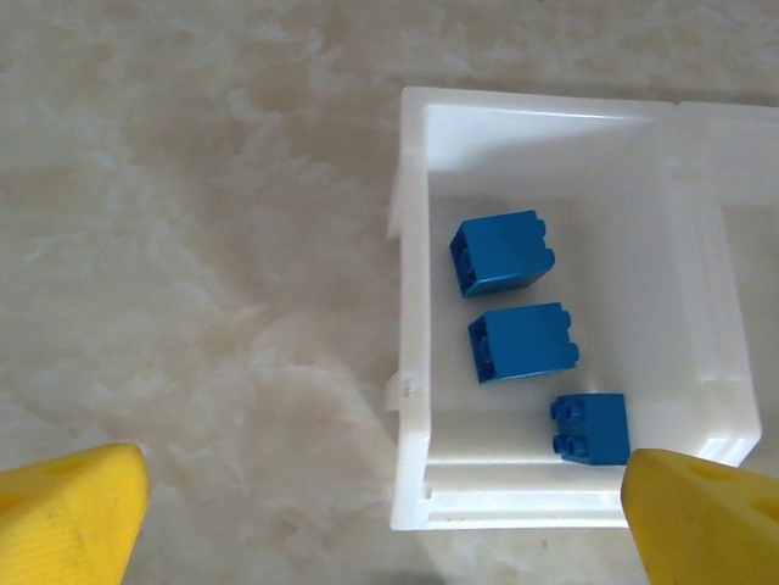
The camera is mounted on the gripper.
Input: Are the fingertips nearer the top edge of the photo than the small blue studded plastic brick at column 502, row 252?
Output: No.
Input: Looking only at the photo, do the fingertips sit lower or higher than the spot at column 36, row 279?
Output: Lower.
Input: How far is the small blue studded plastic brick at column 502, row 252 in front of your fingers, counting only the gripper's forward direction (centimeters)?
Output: 14.8 centimeters forward.
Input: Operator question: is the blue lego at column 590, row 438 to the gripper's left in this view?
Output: No.
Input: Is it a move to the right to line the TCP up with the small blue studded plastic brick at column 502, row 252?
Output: Yes.
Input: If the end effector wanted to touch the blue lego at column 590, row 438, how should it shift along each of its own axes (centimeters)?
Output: 9.2 centimeters right, 7.7 centimeters down and 9.4 centimeters forward.
